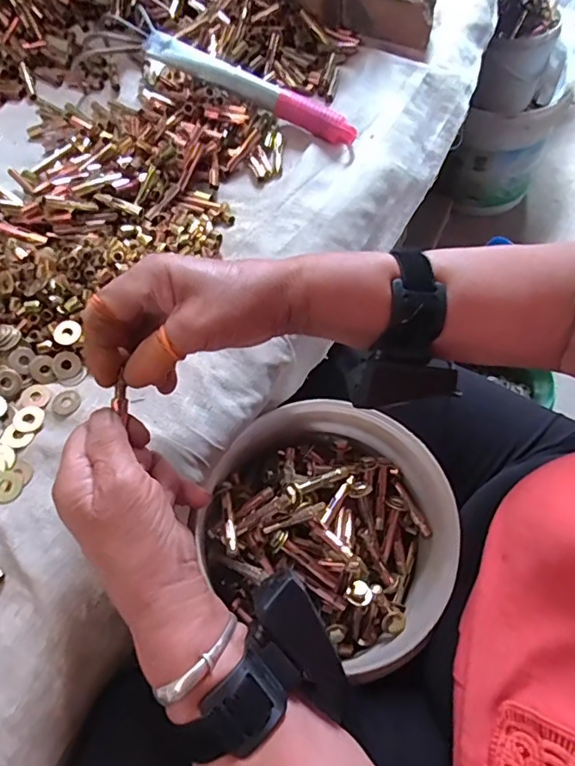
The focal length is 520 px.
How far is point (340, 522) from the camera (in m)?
0.41
